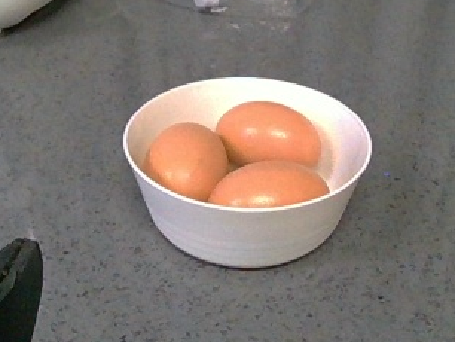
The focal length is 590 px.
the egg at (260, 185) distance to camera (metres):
0.256
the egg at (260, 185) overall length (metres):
0.049
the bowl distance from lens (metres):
0.251
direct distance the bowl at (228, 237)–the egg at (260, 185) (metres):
0.026
